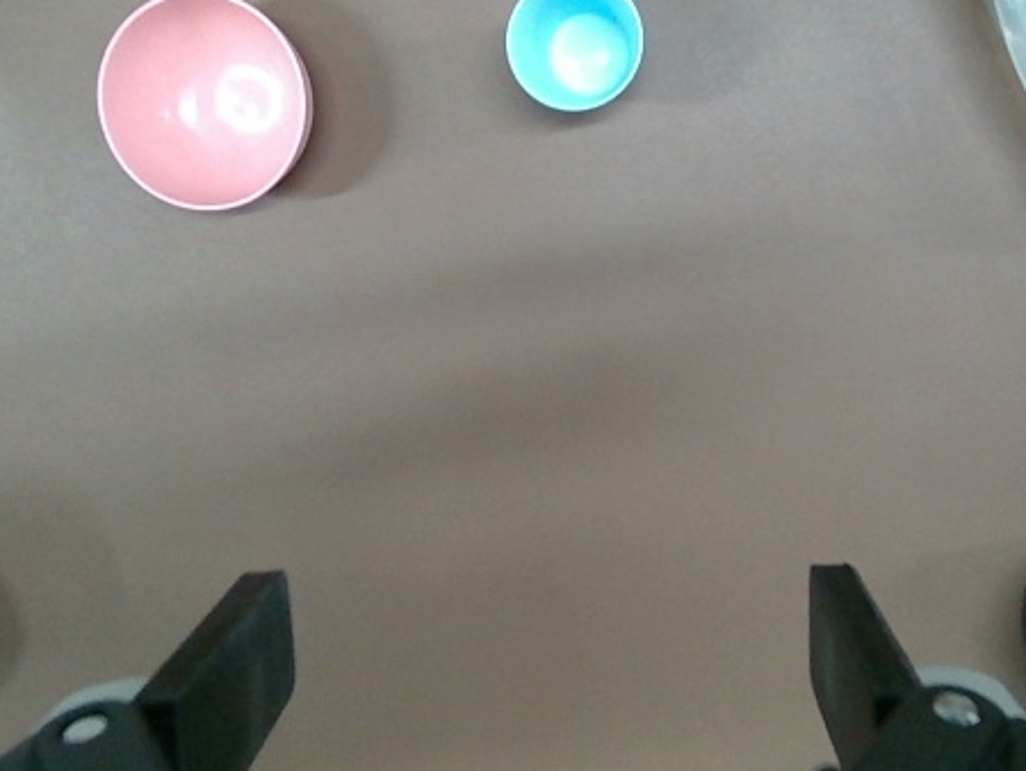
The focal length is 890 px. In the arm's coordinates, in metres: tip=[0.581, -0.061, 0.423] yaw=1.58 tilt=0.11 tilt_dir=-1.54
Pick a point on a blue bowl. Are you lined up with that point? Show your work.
Blue bowl: pixel (573, 35)
Spot straight below the gripper: (660, 270)
Gap right in the picture ≈ -0.055 m
Gap up in the picture ≈ 0.153 m
Picture right, in the arm's axes = (cos(yaw), sin(yaw)) = (cos(1.58), sin(1.58)) = (-0.009, 1.000)
Picture up, in the arm's axes = (-sin(yaw), cos(yaw)) = (-1.000, -0.009)
Move = gap right · picture right + gap up · picture up = -0.055 · (-0.009, 1.000) + 0.153 · (-1.000, -0.009) = (-0.153, -0.056) m
Goal = tip + move = (0.581, -0.061) + (-0.153, -0.056) = (0.428, -0.117) m
Distance to move = √((-0.153)² + (-0.056)²) = 0.163 m
Lined up (within 0.02 m)? 0.163 ≥ 0.02, so no
